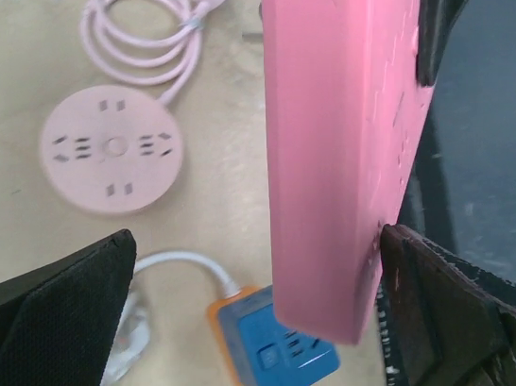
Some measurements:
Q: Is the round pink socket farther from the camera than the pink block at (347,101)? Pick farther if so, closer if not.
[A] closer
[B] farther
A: B
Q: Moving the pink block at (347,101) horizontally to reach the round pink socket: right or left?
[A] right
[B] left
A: B
